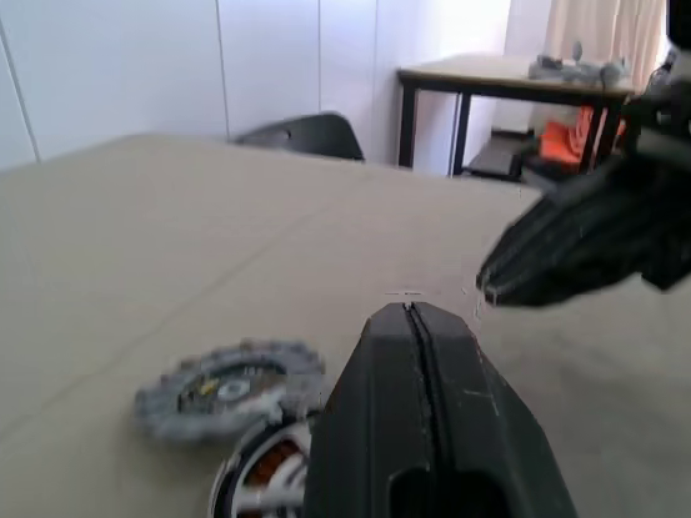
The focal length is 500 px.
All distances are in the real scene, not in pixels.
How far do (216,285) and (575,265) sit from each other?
25.3cm

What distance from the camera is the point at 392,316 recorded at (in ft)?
0.282

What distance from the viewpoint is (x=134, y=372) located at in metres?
0.261

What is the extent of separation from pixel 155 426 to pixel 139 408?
0.65 inches

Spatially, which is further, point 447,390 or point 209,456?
point 209,456

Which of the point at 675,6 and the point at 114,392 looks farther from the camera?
the point at 114,392

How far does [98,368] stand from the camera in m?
0.264

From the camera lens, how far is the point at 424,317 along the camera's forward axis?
84mm

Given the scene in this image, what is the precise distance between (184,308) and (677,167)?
0.906ft

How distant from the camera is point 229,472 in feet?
0.602

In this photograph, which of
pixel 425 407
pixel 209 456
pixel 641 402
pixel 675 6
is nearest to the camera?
pixel 425 407

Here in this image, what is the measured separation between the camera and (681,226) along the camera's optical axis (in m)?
0.162

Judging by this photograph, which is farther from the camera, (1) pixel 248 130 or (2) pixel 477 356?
(1) pixel 248 130

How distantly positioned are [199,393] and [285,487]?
0.079 meters

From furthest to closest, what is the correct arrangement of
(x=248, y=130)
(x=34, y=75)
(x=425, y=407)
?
(x=248, y=130)
(x=34, y=75)
(x=425, y=407)

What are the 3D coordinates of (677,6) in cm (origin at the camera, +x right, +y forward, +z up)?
(10.2, 14.8, 7.8)

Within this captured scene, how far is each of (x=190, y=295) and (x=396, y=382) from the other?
292 mm

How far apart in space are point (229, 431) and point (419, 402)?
169 millimetres

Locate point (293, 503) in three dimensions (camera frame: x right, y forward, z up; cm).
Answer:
(-1.9, 17.0, -8.7)

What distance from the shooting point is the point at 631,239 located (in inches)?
6.38

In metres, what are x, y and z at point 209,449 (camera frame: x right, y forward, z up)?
(-0.060, 0.213, -0.084)

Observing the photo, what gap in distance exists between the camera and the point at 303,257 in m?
0.394

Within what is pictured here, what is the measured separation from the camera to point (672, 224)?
0.161 metres
